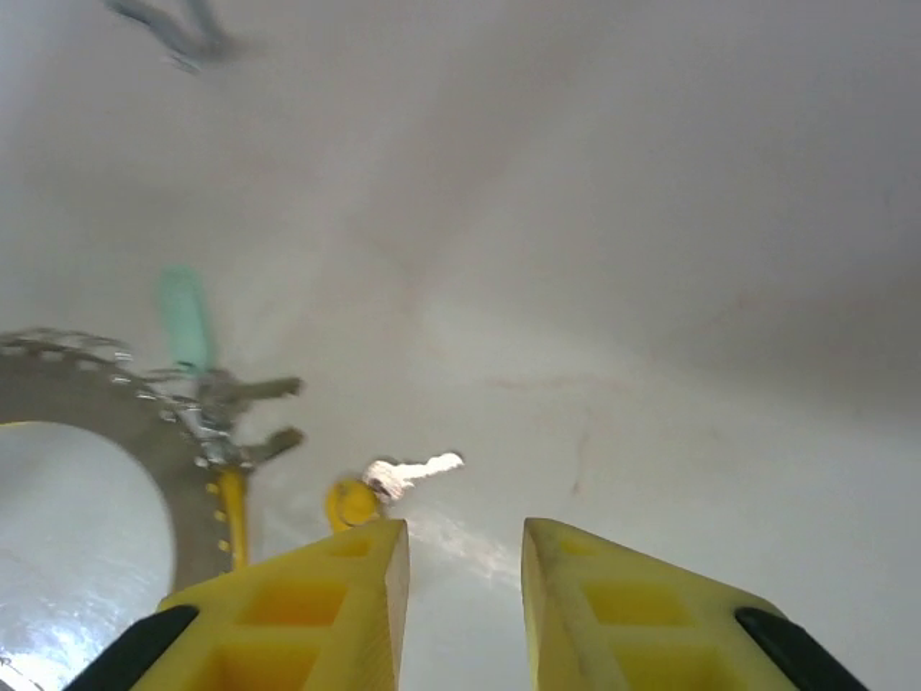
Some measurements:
1. Viewed upside down, would the yellow key at x=350, y=504 look higher in the photo than the teal key at x=184, y=321?
A) no
B) yes
B
2. Which side of the teal key at x=184, y=321 is the midpoint between the teal key at x=184, y=321 and the yellow key at x=350, y=504, right or left?
A) right
B) left
A
